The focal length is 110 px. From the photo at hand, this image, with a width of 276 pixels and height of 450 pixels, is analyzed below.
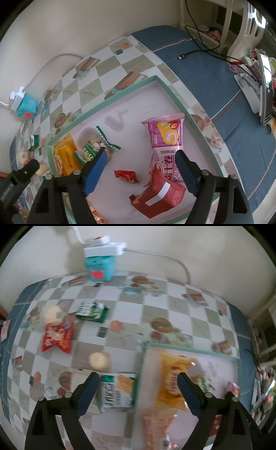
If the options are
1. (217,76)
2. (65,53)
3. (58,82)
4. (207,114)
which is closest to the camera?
(207,114)

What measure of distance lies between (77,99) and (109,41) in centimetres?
24.9

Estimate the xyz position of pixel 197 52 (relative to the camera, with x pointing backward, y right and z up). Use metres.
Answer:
(-0.236, 0.163, 0.173)

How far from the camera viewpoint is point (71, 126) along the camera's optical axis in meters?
0.187

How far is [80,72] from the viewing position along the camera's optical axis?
0.289m

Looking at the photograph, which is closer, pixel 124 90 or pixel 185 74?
pixel 124 90

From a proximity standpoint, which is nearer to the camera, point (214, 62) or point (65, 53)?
point (214, 62)

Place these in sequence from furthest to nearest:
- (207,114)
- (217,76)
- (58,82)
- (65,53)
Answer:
(58,82), (65,53), (217,76), (207,114)

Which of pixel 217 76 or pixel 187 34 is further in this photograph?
pixel 187 34

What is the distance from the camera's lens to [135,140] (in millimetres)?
173

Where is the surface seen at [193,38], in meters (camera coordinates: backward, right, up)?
(-0.266, 0.183, 0.258)

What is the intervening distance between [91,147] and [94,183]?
0.333ft

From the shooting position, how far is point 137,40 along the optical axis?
29.7 cm

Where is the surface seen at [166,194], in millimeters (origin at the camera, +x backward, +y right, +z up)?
(-92, 32, -91)

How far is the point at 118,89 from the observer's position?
0.735 ft

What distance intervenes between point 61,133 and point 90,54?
0.278 meters

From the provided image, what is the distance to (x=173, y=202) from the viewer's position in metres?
0.087

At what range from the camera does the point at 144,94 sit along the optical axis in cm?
20.5

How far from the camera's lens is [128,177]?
12.9cm

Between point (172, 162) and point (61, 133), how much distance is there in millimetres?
216

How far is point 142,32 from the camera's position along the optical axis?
322 millimetres

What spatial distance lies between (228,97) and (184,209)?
23.5 centimetres

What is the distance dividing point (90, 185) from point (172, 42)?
14.61 inches
